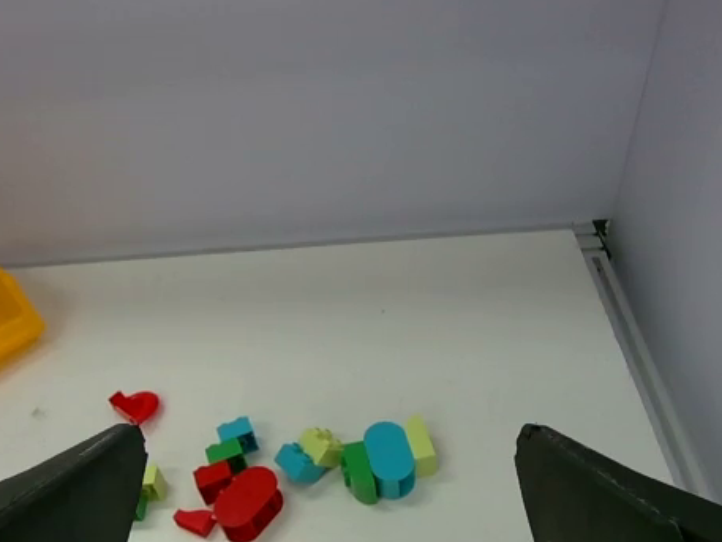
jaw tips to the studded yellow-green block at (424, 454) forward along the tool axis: 8 inches
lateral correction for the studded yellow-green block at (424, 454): right
